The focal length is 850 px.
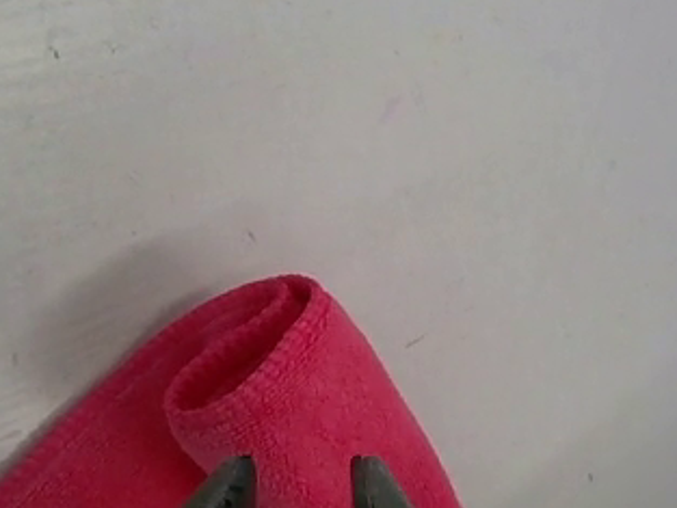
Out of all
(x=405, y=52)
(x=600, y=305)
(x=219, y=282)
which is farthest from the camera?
(x=600, y=305)

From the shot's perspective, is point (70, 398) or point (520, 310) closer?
point (70, 398)

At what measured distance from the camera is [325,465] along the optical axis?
0.708ft

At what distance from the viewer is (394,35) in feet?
0.977

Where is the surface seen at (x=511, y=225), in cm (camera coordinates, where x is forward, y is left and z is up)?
(34.4, -7.0, 1.1)

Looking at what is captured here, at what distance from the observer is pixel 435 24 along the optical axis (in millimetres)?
312

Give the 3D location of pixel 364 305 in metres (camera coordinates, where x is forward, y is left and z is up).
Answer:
(0.290, -0.009, -0.018)

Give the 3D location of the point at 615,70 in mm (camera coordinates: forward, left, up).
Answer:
(394, -128, 84)

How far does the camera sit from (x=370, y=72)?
0.291m

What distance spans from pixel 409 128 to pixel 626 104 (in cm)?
15.0

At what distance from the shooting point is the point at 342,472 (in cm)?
21.9

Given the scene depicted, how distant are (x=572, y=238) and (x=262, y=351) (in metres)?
0.198

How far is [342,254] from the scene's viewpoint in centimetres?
28.3

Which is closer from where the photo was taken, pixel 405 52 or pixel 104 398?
pixel 104 398

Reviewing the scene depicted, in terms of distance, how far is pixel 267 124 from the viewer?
262 mm

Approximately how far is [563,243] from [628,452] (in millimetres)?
121

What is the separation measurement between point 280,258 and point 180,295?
3.8 cm

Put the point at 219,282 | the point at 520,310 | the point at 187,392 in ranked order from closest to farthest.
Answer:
the point at 187,392
the point at 219,282
the point at 520,310

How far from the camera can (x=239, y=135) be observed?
25.5 centimetres

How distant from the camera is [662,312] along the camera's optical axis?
0.431 meters

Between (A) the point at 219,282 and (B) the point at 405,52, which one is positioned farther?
(B) the point at 405,52

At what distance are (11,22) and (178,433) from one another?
0.109 meters

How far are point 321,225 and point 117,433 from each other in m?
0.095
